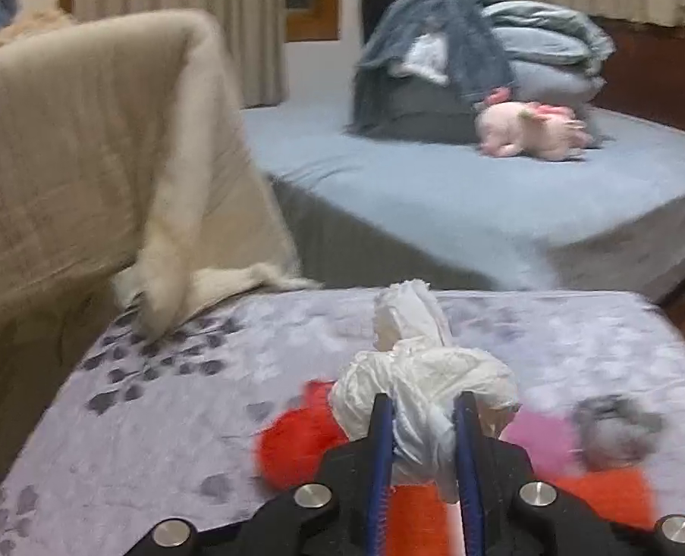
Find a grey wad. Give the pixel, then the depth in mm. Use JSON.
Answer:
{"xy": [617, 427], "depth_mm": 246}

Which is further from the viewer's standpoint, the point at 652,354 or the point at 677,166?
the point at 677,166

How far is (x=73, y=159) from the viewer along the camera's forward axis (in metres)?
0.398

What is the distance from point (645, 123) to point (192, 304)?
2211 mm

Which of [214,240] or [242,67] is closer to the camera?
[214,240]

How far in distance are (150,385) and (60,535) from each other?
155 mm

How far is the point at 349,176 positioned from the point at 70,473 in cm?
84.4

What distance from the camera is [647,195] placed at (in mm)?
927

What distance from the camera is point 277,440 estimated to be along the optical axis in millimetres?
260

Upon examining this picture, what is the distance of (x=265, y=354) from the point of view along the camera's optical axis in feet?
1.303

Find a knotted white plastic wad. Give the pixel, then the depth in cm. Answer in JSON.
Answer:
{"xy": [424, 377], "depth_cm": 12.2}

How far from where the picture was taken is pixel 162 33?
393mm

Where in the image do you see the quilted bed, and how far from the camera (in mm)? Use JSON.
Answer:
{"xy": [157, 437], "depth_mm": 311}

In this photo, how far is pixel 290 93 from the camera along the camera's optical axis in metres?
2.554

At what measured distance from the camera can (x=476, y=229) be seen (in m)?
0.712

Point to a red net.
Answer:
(293, 447)

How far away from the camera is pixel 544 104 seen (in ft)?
4.149

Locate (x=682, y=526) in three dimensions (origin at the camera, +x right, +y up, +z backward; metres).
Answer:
(0.053, -0.041, -0.052)

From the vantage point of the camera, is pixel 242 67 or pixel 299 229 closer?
pixel 299 229

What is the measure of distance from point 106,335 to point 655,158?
5.061 feet

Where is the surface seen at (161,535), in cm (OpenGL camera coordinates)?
(-3.2, -4.2, -6.6)
